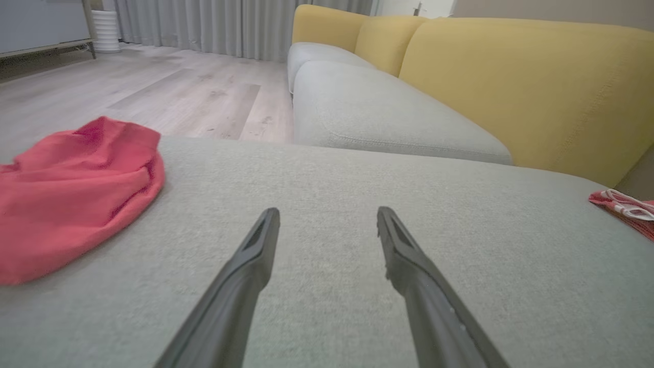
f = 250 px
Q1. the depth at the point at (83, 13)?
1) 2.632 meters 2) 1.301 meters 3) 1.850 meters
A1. 3

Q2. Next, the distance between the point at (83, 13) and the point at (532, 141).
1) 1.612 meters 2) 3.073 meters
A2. 2

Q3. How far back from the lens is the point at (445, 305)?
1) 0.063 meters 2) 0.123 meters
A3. 1

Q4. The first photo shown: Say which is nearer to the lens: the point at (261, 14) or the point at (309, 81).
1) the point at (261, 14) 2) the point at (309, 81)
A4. 2

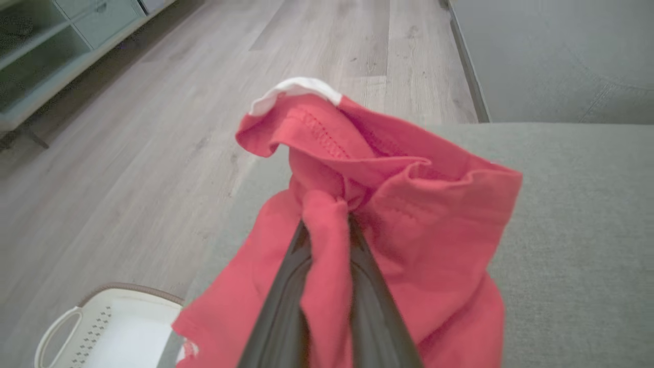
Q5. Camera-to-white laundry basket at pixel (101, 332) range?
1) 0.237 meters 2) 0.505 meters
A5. 2

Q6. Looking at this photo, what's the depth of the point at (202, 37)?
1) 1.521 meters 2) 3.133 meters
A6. 1

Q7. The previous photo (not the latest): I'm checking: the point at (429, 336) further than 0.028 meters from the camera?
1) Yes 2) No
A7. 1

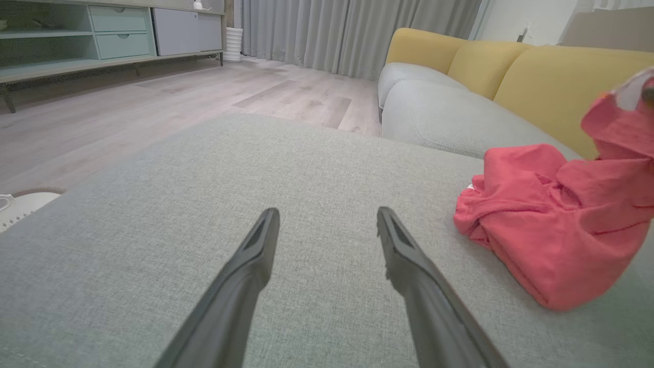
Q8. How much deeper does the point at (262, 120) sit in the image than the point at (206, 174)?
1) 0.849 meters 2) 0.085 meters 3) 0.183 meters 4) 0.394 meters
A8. 3

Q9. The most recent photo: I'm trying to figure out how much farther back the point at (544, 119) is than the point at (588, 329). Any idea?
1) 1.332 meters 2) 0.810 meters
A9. 2

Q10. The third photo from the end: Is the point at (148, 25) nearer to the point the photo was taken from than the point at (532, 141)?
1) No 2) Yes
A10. 1

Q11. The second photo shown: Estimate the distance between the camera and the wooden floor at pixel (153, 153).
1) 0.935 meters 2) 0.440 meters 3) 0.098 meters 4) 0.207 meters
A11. 1

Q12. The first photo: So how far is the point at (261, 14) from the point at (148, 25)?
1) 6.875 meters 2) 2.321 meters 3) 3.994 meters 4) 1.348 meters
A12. 4

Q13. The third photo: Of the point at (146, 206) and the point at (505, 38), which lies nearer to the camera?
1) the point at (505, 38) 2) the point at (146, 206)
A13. 2

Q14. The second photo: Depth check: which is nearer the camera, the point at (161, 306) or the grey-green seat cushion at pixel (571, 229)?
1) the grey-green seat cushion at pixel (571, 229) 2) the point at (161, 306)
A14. 1

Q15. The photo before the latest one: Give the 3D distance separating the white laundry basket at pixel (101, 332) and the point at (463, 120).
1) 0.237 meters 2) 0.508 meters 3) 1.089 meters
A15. 3

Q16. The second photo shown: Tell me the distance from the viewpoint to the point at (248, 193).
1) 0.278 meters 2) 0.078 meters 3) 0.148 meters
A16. 1

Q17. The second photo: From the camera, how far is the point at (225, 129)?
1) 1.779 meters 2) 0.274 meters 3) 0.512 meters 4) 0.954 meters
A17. 4

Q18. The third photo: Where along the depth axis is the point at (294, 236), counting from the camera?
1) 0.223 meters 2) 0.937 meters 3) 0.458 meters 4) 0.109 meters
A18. 1

